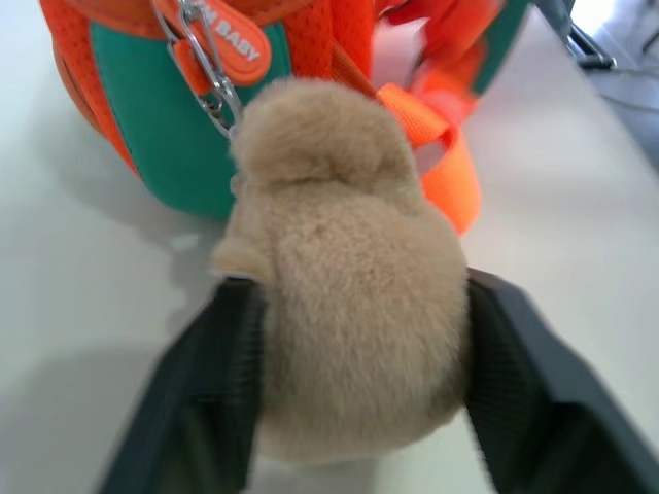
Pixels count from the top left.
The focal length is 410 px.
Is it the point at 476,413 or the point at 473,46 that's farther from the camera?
point at 473,46

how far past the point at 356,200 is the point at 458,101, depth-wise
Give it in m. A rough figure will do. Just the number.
0.10

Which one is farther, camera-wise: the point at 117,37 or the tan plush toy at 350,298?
point at 117,37

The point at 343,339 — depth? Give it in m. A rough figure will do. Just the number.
0.07

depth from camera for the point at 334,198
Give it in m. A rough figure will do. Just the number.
0.09

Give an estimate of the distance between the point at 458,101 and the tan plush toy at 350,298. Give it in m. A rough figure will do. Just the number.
0.14

